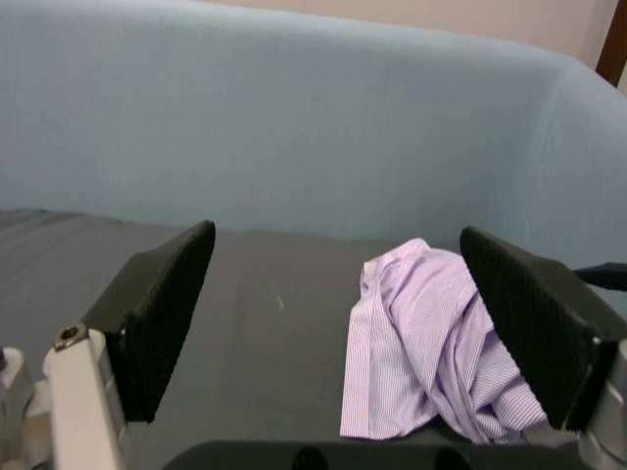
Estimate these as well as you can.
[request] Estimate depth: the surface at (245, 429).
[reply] Somewhere near 13.1 inches.
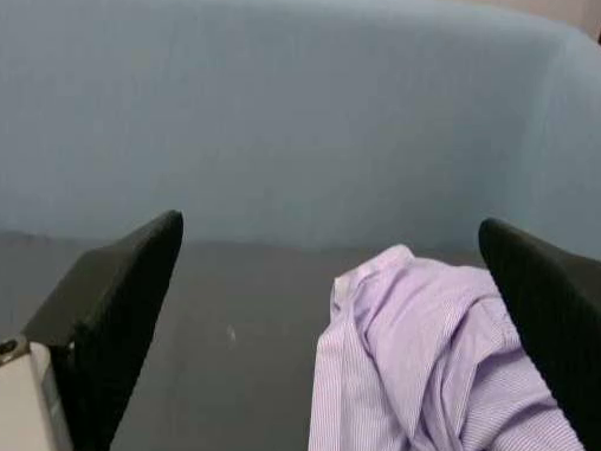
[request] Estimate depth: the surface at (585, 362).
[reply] Somewhere near 3.4 inches.
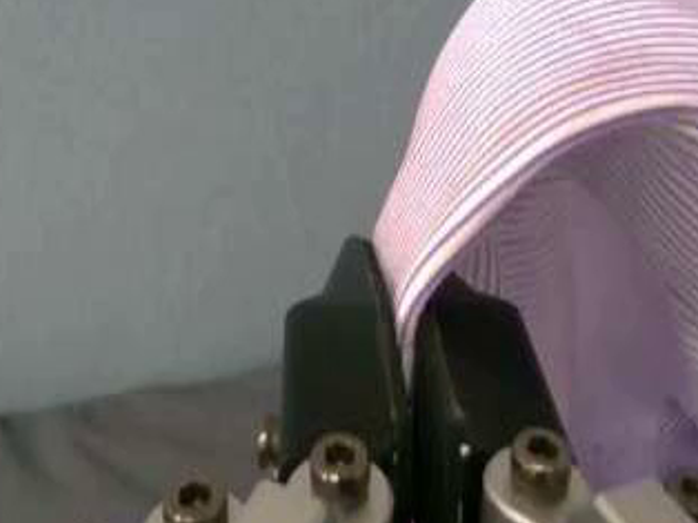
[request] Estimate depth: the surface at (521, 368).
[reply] Somewhere near 4.3 inches.
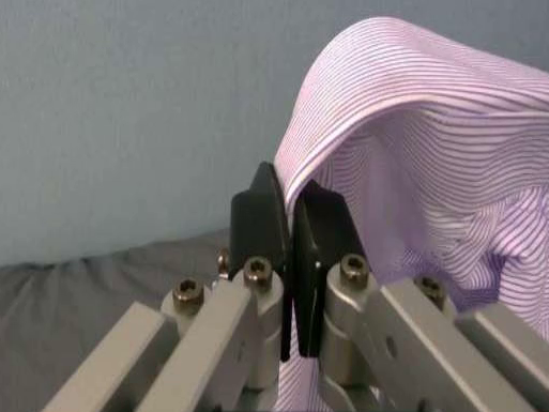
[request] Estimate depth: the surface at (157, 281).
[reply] Somewhere near 16.9 inches.
